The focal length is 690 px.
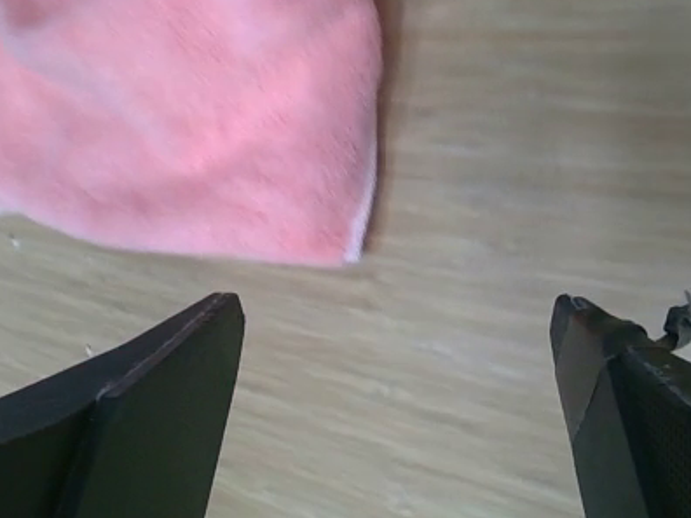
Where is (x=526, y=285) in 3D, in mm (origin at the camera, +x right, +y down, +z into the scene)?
(59, 8, 219)

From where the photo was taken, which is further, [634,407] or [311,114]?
[311,114]

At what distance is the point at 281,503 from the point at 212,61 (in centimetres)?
19.8

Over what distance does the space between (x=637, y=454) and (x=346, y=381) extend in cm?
18.6

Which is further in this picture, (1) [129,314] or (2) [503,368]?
(1) [129,314]

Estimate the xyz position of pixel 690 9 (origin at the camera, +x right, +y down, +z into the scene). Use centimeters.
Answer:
(9.1, -6.6, 16.9)

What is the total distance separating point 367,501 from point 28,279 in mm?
232

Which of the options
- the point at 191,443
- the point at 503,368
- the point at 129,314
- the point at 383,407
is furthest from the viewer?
the point at 129,314

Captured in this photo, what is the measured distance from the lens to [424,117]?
0.735 feet

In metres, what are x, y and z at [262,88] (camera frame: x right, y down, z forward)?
(-0.028, -0.059, 0.237)

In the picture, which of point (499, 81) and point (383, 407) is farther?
point (383, 407)

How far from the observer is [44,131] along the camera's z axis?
1.091ft

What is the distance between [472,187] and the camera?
221 millimetres

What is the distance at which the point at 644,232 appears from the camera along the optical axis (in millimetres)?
192

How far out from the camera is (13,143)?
0.348 metres

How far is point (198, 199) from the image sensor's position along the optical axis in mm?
282

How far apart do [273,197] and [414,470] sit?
11.8cm

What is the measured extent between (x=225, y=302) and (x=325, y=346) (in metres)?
0.140

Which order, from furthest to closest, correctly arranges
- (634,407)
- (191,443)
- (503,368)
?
(503,368) > (191,443) > (634,407)

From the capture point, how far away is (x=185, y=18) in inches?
9.08

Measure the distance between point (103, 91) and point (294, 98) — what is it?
81mm

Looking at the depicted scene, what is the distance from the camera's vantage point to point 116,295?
0.352 metres

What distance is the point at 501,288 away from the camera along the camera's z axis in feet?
0.736
